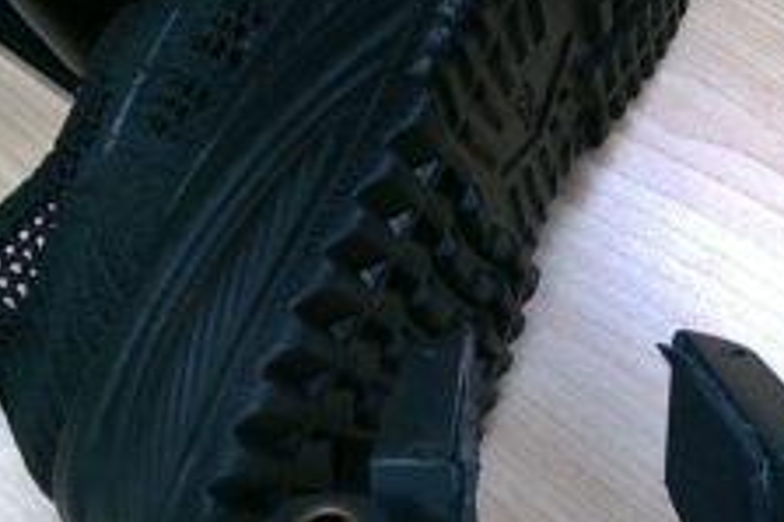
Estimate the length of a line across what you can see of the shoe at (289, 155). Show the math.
Physical size ~ 11.7 cm
Endpoints: (127, 9), (504, 349)
Size in pixels = sqrt((504 - 127)**2 + (349 - 9)**2) = 508 px
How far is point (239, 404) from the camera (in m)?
0.105
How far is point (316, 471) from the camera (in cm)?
11.7
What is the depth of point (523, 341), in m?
0.196
